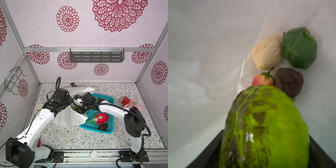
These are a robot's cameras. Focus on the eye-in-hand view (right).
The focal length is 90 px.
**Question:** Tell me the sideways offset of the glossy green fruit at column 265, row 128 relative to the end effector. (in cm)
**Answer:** 0.1 centimeters to the right

